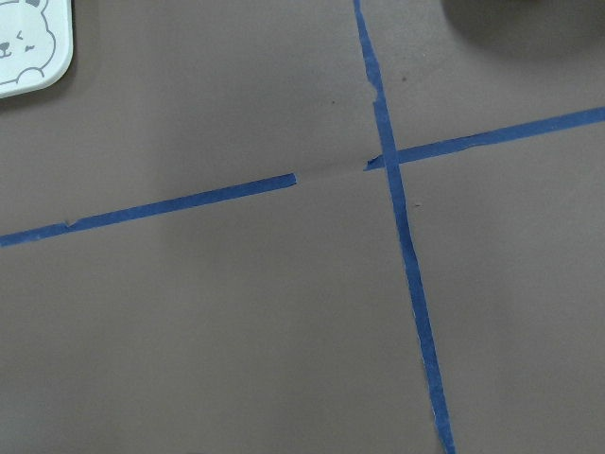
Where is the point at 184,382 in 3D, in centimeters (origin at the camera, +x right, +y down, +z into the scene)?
(-9.0, 11.9, 33.2)

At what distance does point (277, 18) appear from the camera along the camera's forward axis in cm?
35.0

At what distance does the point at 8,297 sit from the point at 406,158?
345 millimetres

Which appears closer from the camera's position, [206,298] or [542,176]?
[542,176]

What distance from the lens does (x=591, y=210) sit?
296 millimetres

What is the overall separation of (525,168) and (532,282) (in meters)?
0.079

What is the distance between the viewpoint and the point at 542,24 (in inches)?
12.37

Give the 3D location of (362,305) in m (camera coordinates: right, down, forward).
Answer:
(0.042, 0.057, 0.315)

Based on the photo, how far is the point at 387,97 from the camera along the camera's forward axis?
32.8 centimetres

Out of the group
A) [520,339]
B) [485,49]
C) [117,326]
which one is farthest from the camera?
[117,326]

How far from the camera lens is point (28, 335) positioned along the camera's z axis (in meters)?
0.358

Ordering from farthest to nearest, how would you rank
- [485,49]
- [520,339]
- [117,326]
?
[117,326]
[485,49]
[520,339]

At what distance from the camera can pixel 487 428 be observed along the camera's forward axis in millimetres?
293

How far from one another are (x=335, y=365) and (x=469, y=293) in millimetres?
107

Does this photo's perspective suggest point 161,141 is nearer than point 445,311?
No

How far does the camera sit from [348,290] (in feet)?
1.043

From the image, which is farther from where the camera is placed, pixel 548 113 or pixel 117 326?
pixel 117 326

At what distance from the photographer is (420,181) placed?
317 mm

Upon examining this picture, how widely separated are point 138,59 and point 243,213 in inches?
6.41

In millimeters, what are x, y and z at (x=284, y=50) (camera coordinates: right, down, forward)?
(-16, -139, 346)

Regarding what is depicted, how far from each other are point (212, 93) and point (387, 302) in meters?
0.213

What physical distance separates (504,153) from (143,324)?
0.981ft

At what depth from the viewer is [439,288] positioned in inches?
12.11
